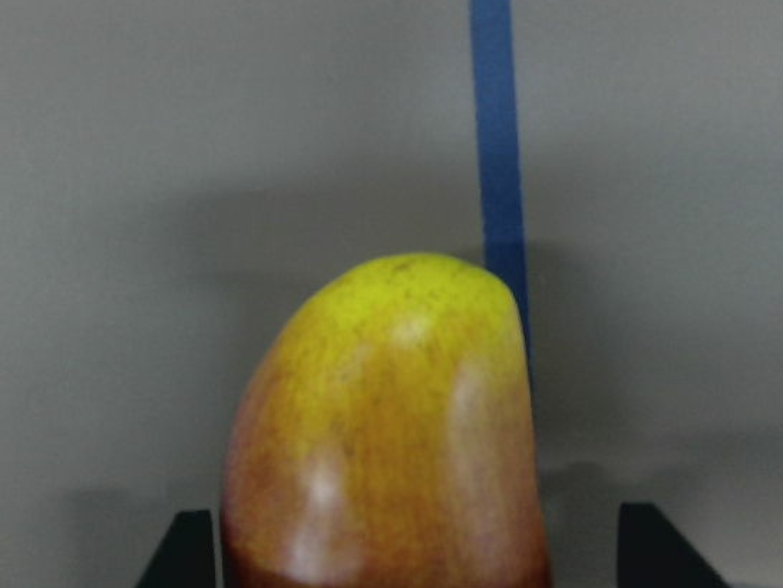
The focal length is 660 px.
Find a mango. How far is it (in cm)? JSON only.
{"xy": [385, 425], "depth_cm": 10.6}
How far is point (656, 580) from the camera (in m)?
0.126
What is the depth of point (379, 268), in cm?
11.7
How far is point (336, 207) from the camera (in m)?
0.160
